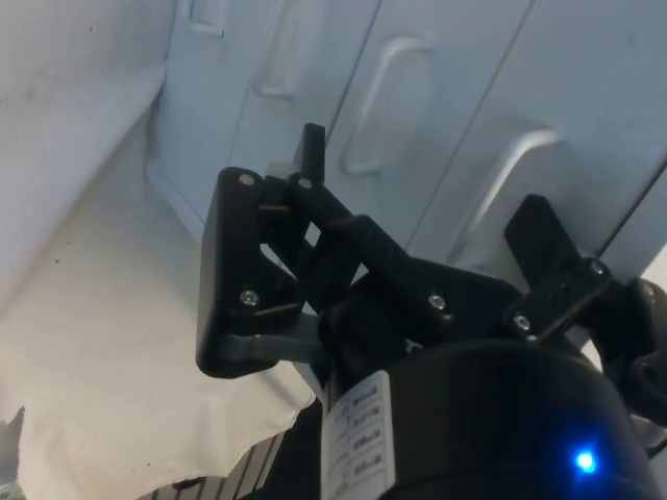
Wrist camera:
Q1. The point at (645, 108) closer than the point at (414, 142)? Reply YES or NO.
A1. YES

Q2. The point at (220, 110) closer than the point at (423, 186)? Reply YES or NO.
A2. NO

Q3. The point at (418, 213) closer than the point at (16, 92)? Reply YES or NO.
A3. YES

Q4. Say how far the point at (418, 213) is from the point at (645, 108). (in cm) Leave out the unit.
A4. 11.0

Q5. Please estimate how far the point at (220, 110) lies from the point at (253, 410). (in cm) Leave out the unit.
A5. 56.5

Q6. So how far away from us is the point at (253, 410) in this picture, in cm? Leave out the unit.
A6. 88.3

